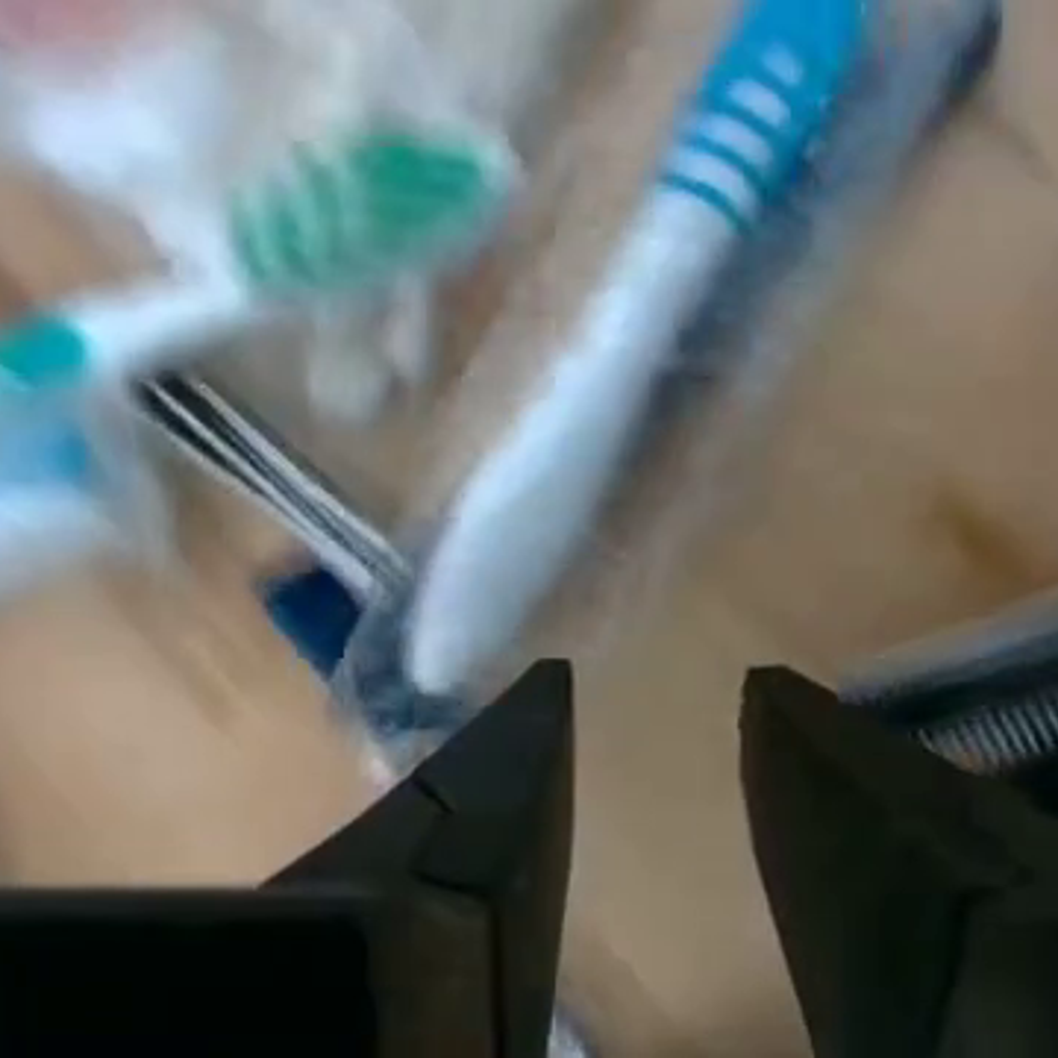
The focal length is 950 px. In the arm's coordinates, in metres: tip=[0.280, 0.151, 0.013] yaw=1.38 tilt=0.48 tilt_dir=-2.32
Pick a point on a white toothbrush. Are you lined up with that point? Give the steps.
White toothbrush: pixel (527, 512)
Going straight down, the gripper lands at: (693, 659)
Offset right in the picture ≈ -0.015 m
Offset up in the picture ≈ 0.020 m
Picture right, in the arm's axes = (cos(yaw), sin(yaw)) = (cos(1.38), sin(1.38)) = (0.190, 0.982)
Picture up, in the arm's axes = (-sin(yaw), cos(yaw)) = (-0.982, 0.190)
Move = offset right · picture right + offset up · picture up = -0.015 · (0.190, 0.982) + 0.020 · (-0.982, 0.190) = (-0.022, -0.011) m
New position = tip + move = (0.280, 0.151) + (-0.022, -0.011) = (0.258, 0.140) m
Distance to move = √((-0.022)² + (-0.011)²) = 0.025 m
Lined up (within 0.02 m)? 0.025 ≥ 0.02, so no
